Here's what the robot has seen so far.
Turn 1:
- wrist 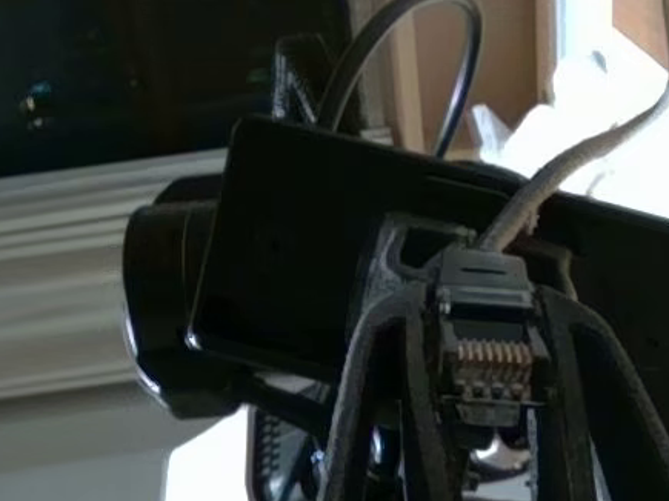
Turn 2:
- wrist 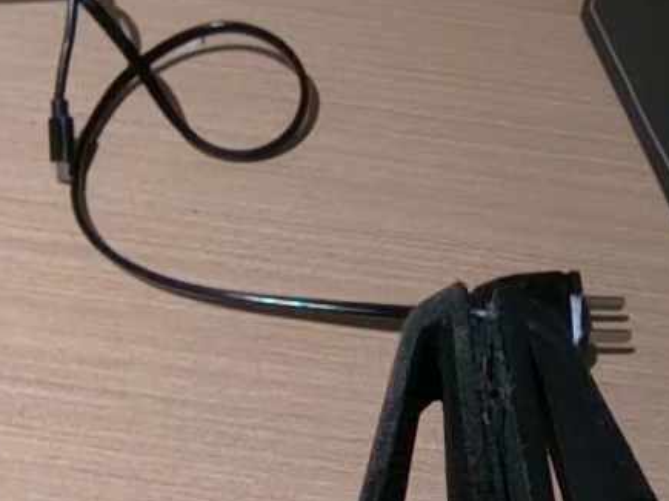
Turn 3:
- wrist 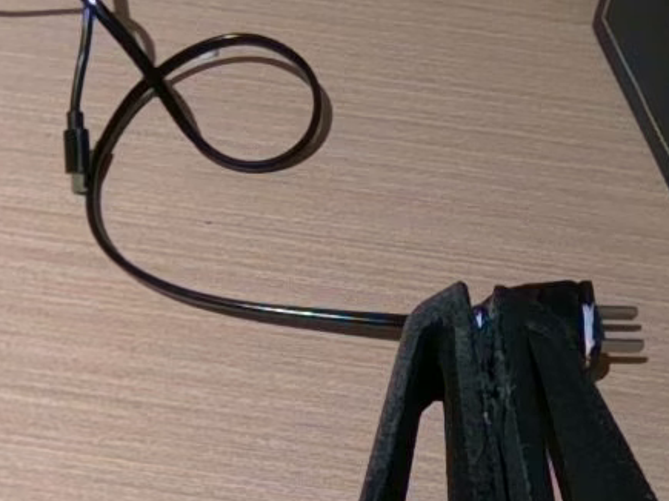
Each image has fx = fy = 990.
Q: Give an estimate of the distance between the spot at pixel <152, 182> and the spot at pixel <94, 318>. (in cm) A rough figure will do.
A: 6 centimeters
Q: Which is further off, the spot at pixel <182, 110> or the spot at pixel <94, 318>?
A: The spot at pixel <182, 110>
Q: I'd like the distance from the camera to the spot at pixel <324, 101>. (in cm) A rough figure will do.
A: 39 centimeters
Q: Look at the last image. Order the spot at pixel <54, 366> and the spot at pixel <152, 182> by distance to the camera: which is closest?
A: The spot at pixel <54, 366>
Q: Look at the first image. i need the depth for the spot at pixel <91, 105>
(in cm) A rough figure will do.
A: 277 centimeters
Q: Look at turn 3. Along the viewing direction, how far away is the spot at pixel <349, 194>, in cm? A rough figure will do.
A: 36 centimeters
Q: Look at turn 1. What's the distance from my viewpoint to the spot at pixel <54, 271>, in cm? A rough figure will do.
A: 281 centimeters
